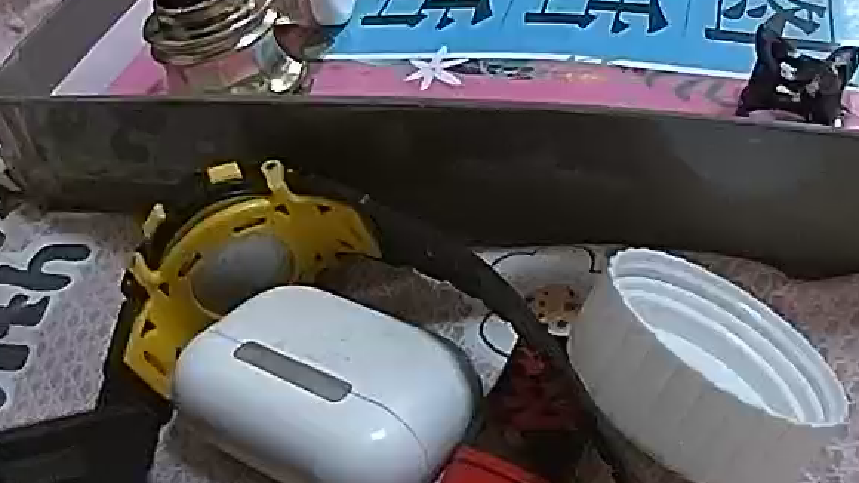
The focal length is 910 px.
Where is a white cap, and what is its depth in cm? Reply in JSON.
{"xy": [707, 387], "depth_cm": 14.1}
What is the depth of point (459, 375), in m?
0.175
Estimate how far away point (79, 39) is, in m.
0.243
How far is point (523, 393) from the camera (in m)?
0.171
